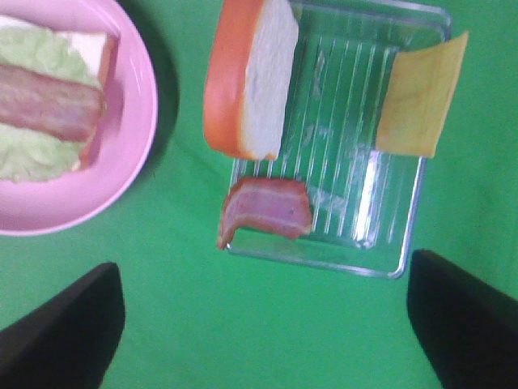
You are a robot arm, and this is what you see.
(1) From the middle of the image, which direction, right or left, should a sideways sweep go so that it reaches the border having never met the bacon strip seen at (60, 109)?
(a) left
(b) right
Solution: (b) right
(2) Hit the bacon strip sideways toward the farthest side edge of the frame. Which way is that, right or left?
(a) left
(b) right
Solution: (b) right
